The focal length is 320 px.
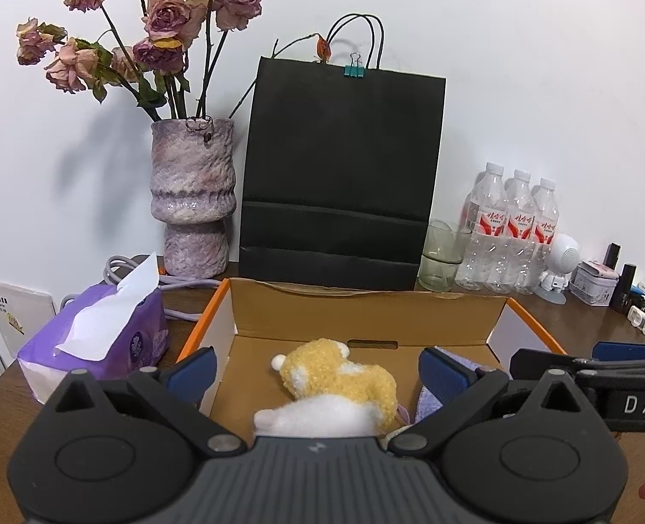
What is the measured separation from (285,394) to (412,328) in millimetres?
163

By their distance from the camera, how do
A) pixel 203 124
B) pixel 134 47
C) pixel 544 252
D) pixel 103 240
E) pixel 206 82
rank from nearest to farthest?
pixel 134 47, pixel 206 82, pixel 203 124, pixel 544 252, pixel 103 240

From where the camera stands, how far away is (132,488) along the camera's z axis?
0.123 feet

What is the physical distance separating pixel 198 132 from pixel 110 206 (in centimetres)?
31.3

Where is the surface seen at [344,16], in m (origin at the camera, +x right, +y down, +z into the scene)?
(0.035, -0.387, 0.391)

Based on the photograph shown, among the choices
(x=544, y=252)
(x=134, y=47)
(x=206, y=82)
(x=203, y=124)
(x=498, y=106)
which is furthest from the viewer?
(x=544, y=252)

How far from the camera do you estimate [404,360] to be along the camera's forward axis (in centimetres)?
33.1

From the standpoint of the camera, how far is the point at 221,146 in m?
0.408

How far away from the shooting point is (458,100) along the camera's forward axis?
460mm

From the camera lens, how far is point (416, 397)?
0.909ft

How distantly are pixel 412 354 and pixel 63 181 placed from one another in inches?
29.45

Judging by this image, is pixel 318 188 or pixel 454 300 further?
pixel 318 188

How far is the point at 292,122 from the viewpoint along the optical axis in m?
0.385

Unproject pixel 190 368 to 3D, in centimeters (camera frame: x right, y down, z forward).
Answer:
(-5.0, 4.0, 10.9)

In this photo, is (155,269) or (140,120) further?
(140,120)

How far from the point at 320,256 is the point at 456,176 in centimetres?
28.8

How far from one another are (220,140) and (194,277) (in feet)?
0.675

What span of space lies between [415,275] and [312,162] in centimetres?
21.6

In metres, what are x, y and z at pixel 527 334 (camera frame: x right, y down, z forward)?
(0.226, 0.078, 0.290)

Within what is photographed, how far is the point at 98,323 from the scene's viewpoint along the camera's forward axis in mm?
198

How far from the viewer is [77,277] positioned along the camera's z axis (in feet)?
1.944

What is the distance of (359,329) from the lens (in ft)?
1.135
